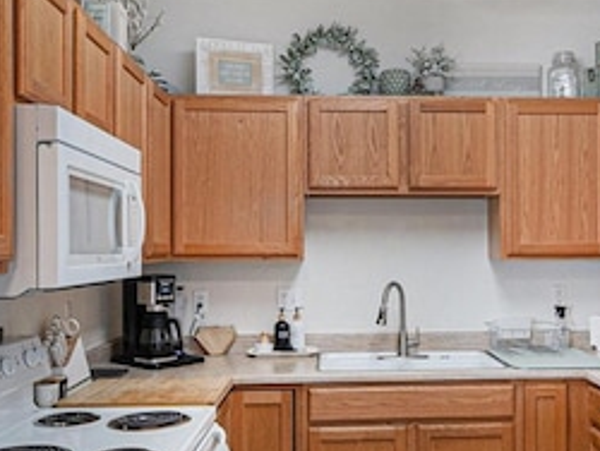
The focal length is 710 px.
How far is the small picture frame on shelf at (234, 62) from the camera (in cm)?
335.2
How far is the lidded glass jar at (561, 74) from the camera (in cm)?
347.1
